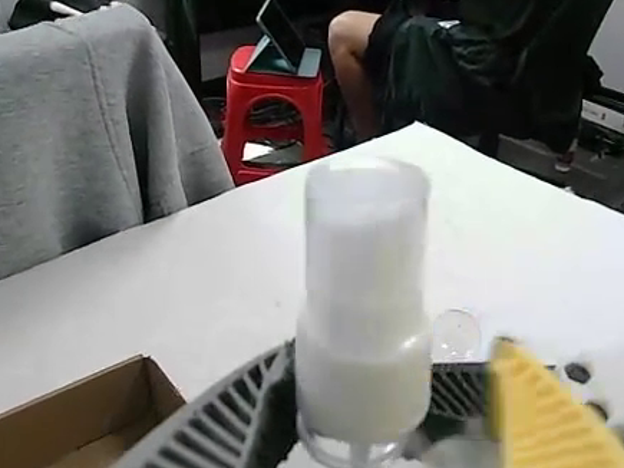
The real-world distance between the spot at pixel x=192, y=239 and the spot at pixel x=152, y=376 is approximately 227 millimetres.
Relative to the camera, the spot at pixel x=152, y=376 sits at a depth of 425 millimetres.
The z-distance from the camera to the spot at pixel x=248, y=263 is 601 millimetres.
